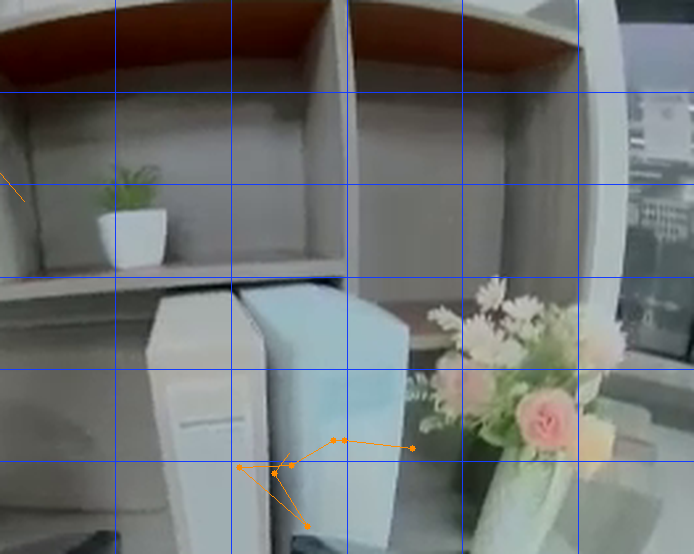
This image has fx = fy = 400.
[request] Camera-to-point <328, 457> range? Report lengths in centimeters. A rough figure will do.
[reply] 20 centimetres
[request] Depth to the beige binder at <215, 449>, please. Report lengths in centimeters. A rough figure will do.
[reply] 18 centimetres
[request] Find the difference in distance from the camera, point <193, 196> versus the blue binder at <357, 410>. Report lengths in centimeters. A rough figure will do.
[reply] 20 centimetres
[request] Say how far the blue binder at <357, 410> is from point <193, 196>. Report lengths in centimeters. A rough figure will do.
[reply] 30 centimetres
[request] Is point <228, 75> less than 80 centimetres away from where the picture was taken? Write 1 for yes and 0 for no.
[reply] 1
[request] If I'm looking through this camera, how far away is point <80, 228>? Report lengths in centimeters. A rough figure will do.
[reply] 37 centimetres
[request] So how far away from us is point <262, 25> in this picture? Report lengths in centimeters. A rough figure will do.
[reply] 32 centimetres
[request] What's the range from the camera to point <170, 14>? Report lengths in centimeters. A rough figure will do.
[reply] 27 centimetres
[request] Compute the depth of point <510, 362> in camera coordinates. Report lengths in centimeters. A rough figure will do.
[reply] 33 centimetres
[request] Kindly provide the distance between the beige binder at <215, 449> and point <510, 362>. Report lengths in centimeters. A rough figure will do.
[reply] 25 centimetres
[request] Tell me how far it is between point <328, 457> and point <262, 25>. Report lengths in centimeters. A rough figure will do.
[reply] 34 centimetres
